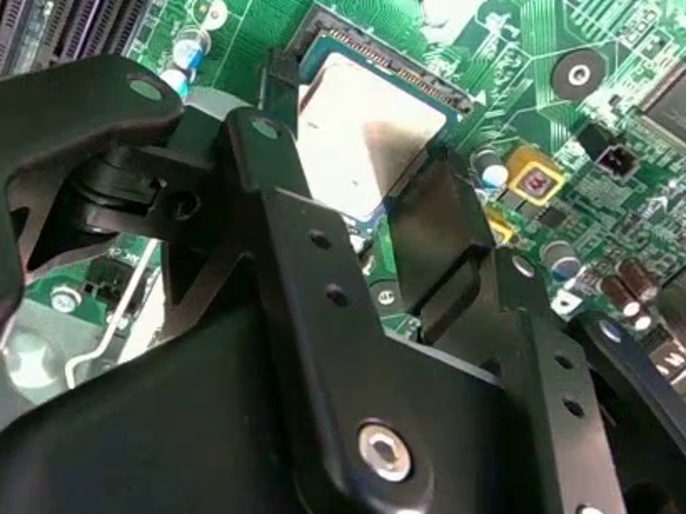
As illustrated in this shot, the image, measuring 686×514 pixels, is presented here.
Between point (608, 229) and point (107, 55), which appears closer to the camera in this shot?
point (107, 55)

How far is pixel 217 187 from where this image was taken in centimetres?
10.9

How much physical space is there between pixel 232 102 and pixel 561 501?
9.4 centimetres

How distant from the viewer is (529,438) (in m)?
0.085

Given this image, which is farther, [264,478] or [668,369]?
[668,369]

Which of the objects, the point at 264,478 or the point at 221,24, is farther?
the point at 221,24

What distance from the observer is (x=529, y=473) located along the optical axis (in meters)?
0.080

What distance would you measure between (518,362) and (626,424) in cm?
3.3

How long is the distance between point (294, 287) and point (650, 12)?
10.9 cm

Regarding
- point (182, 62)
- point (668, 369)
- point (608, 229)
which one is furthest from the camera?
point (668, 369)

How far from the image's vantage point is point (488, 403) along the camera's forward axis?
94 millimetres

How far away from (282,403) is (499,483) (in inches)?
1.17

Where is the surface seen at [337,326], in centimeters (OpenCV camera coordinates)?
(-0.1, 0.8, 7.9)

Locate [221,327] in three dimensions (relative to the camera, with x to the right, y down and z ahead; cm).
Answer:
(-1.5, 0.8, 7.9)

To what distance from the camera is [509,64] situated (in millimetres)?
147

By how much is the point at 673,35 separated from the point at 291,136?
0.090m

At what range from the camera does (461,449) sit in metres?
0.083

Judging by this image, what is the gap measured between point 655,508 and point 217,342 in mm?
79

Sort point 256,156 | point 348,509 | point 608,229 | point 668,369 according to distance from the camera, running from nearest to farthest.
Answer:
point 348,509
point 256,156
point 608,229
point 668,369

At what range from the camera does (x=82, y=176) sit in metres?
0.100

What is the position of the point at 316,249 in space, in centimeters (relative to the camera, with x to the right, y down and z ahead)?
(-0.4, -0.1, 9.0)

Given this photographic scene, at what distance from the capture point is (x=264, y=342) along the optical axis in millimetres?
80

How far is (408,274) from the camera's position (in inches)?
5.77
